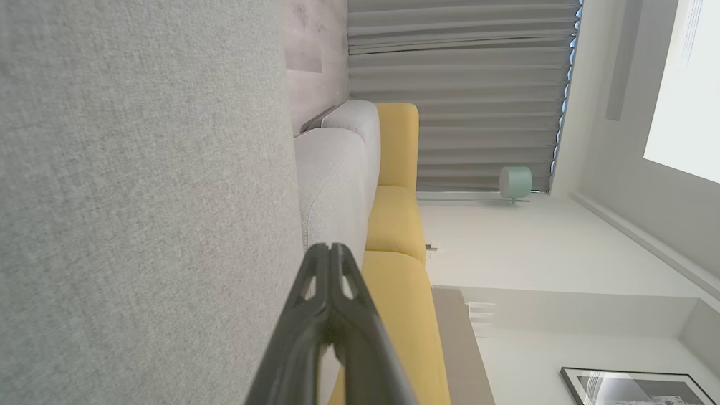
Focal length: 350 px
excess range of the spot at (615, 209) relative to the spot at (655, 154) - 0.44 metres
distance between the spot at (655, 154) and the spot at (111, 143) - 3.06 metres
distance between the spot at (615, 209) and the spot at (549, 28) - 1.64 metres
the spot at (483, 67) depth estimate - 3.35 metres
distance from camera to the spot at (111, 143) - 0.13 metres
